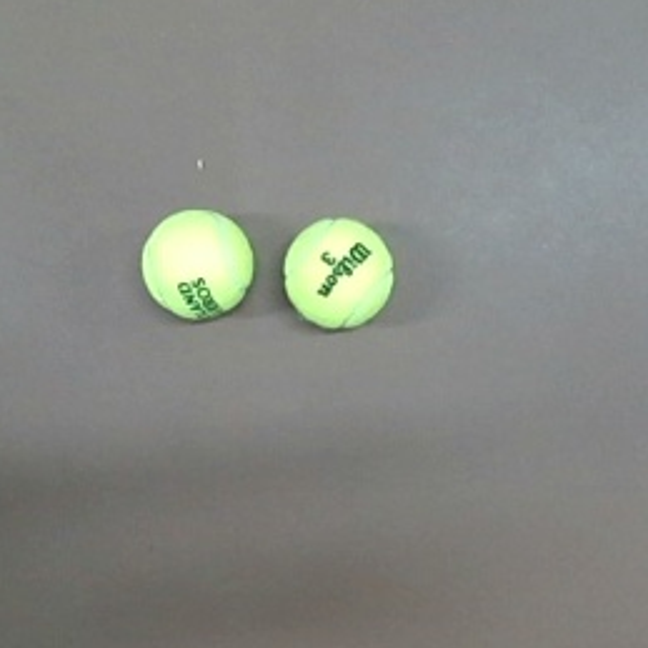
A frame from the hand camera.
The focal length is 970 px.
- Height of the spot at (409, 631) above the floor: 0.0 centimetres
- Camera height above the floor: 64.7 centimetres
